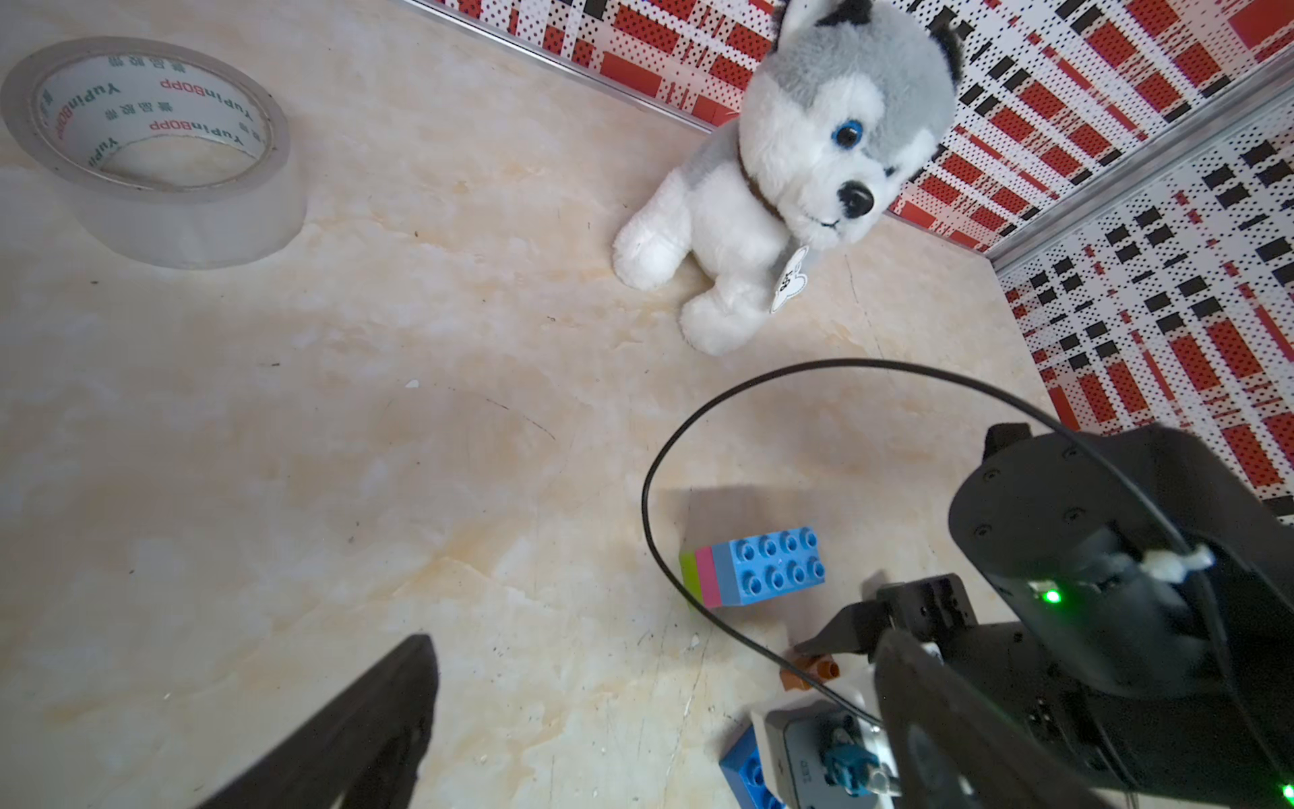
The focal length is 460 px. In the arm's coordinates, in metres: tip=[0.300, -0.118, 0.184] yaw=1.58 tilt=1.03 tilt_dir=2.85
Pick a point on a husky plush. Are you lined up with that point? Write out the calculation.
Husky plush: at (788, 183)
Spot straight below the gripper: (502, 659)
Gap right in the image ~ 0.099 m
Gap up in the image ~ 0.225 m
Image right, in the arm's axes = (cos(yaw), sin(yaw)) = (cos(1.58), sin(1.58)) = (-0.009, 1.000)
Image up, in the arm's axes = (-sin(yaw), cos(yaw)) = (-1.000, -0.009)
Move = gap right * image right + gap up * image up = 0.099 * (-0.009, 1.000) + 0.225 * (-1.000, -0.009) = (-0.226, 0.097) m
New position = tip + move = (0.300, -0.118) + (-0.226, 0.097) = (0.074, -0.021) m
Length of the move = sqrt((-0.226)**2 + 0.097**2) = 0.246 m
Lined up (within 0.02 m)? 0.246 >= 0.02, so no
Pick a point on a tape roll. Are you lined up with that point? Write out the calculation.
Tape roll: at (182, 85)
Spot straight below the gripper: (502, 659)
Gap right in the image ~ -0.208 m
Gap up in the image ~ 0.245 m
Image right, in the arm's axes = (cos(yaw), sin(yaw)) = (cos(1.58), sin(1.58)) = (-0.009, 1.000)
Image up, in the arm's axes = (-sin(yaw), cos(yaw)) = (-1.000, -0.009)
Move = gap right * image right + gap up * image up = -0.208 * (-0.009, 1.000) + 0.245 * (-1.000, -0.009) = (-0.243, -0.210) m
New position = tip + move = (0.300, -0.118) + (-0.243, -0.210) = (0.057, -0.328) m
Length of the move = sqrt((-0.243)**2 + (-0.210)**2) = 0.321 m
Lined up (within 0.02 m)? 0.321 >= 0.02, so no
